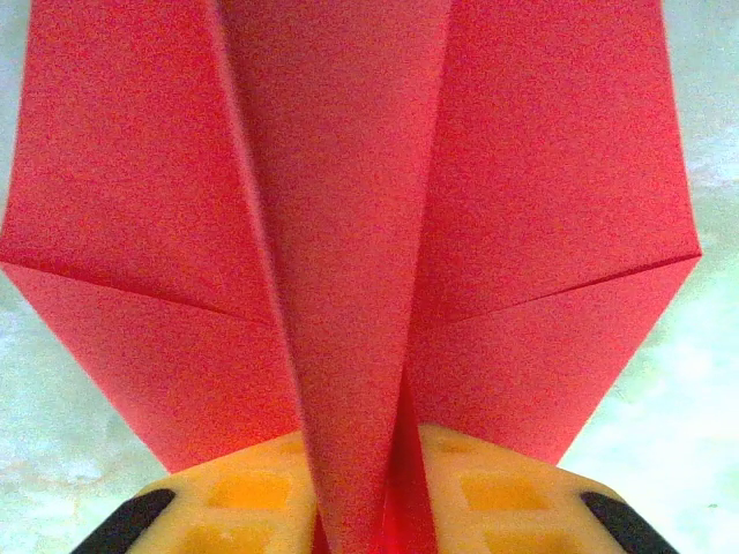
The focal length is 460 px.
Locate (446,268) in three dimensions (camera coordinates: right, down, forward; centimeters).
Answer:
(1.4, -0.1, 8.1)

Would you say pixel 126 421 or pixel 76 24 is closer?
pixel 76 24

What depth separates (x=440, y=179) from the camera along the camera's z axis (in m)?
0.08

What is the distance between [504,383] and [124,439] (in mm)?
77

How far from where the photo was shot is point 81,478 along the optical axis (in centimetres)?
9.4

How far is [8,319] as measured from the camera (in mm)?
84

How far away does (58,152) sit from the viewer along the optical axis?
0.245ft

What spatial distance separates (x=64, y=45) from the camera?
70mm

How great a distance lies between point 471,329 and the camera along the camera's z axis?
0.08 meters

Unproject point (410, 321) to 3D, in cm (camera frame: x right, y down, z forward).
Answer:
(0.7, 0.8, 8.3)

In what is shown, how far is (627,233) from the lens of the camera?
0.270 ft

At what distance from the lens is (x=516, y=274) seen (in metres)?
0.08

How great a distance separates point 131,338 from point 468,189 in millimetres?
66

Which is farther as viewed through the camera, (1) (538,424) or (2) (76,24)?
(1) (538,424)

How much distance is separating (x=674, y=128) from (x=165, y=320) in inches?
3.79
